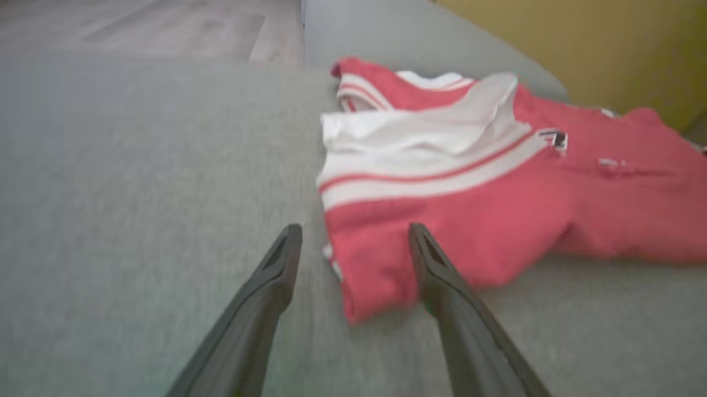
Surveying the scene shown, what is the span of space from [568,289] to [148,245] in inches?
7.37

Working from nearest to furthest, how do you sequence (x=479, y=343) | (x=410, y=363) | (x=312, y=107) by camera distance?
(x=479, y=343)
(x=410, y=363)
(x=312, y=107)

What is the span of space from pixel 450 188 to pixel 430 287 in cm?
7.7

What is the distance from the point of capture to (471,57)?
0.541m

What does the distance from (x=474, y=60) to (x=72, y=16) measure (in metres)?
1.991

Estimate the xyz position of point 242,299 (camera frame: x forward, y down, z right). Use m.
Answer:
(0.069, 0.023, -0.029)

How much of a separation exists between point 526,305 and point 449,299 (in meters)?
0.067

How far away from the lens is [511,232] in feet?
0.405

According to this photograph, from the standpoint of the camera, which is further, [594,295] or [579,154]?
[579,154]

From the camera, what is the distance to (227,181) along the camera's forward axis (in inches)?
5.29

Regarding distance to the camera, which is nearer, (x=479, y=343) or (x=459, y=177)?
(x=479, y=343)

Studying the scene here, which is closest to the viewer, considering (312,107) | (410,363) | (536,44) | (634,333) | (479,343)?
(479,343)

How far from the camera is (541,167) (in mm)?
171

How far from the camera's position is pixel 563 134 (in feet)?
0.781

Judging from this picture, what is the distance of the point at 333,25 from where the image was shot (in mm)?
616

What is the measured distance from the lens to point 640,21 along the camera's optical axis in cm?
49.5

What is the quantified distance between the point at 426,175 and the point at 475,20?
1181 mm

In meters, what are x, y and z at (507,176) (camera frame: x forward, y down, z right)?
(0.156, -0.020, 0.090)

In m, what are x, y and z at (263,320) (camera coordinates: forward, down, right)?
(0.068, 0.028, -0.023)

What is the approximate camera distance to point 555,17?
2.230 feet

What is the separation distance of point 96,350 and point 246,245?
5.6cm

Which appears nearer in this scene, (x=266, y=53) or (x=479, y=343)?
(x=479, y=343)

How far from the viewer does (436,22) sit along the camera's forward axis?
696mm
